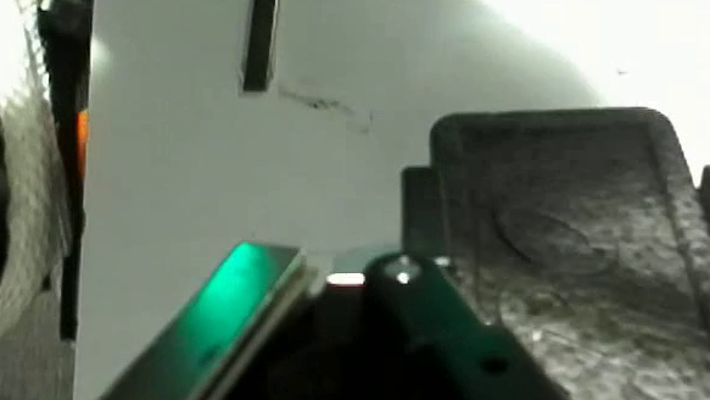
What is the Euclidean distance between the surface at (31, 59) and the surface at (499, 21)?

19.3 cm or so.

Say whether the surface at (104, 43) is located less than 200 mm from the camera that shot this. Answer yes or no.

No.

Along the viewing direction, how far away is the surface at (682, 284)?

Approximately 14.0 cm.

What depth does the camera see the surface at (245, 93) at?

It's about 35.6 cm away.

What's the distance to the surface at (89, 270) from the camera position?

The depth is 35.6 cm.

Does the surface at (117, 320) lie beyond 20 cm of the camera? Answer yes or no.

Yes.

